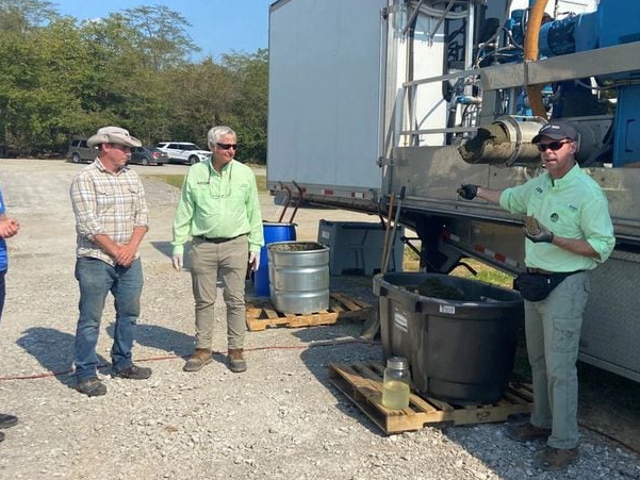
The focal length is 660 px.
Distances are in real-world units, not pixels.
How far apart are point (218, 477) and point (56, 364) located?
2555 mm

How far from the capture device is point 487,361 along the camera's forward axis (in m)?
4.25

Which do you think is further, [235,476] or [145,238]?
[145,238]

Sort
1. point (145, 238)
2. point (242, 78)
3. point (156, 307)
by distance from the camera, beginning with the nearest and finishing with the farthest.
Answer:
1. point (156, 307)
2. point (145, 238)
3. point (242, 78)

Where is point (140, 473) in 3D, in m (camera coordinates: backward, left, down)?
(-3.71, 1.00, 1.30)

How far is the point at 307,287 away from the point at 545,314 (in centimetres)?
349

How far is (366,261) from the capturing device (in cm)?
945

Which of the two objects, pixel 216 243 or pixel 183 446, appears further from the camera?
pixel 216 243

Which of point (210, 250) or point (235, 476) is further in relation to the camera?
point (210, 250)

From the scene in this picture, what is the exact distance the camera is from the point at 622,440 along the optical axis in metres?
4.10

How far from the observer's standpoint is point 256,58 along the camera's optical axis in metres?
53.9

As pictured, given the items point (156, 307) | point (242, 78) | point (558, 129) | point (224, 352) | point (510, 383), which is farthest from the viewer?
point (242, 78)

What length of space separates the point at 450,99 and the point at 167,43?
56.9 meters

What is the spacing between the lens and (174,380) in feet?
17.0

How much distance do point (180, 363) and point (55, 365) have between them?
1022 mm

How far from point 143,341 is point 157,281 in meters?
3.11

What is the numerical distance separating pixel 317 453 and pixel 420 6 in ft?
13.0

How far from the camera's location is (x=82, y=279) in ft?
15.7

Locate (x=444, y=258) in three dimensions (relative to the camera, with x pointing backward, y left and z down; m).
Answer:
(-6.50, -1.24, 0.18)

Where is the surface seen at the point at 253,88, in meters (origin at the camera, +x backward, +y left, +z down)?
(-49.93, 4.96, -11.38)

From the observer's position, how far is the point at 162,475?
3680 millimetres

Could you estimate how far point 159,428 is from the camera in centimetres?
428

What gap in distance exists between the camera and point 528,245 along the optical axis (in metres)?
3.78
